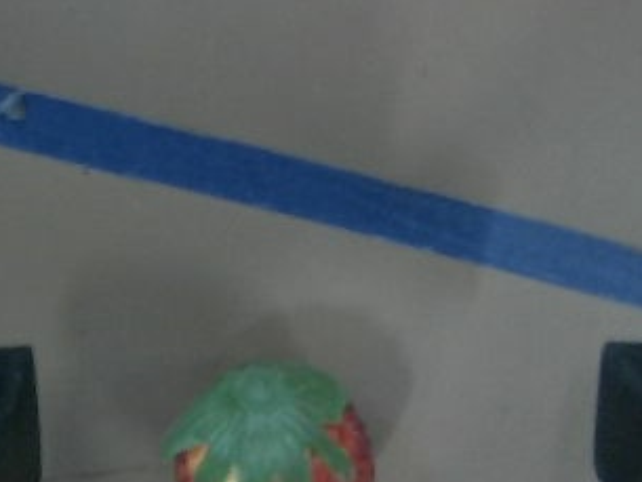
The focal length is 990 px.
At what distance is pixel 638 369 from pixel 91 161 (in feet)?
0.275

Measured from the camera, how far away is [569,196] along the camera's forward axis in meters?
0.155

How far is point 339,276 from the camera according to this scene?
6.25 inches

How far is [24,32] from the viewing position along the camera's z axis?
0.138 metres

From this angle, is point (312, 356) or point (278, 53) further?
point (312, 356)

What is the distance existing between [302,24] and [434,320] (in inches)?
2.13

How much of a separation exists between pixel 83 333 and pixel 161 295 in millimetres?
15

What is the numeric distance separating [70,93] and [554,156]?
73 millimetres

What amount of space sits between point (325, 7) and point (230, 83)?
0.018m

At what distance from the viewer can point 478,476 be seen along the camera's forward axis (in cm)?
17.8

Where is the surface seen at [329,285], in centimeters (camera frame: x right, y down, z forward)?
(0.1, 0.7, 15.9)

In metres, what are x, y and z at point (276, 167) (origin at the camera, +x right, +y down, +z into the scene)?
(-0.007, -0.011, 0.150)

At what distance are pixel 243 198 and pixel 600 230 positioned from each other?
2.20 inches

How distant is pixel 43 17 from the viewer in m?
0.137

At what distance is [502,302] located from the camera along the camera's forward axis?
0.162m

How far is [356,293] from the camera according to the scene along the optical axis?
0.526ft

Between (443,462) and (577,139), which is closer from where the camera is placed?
(577,139)

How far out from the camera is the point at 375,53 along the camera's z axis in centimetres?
14.3

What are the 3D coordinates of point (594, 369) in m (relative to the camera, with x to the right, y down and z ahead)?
(0.045, 0.021, 0.169)

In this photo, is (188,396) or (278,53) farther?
(188,396)

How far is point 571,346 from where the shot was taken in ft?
0.548
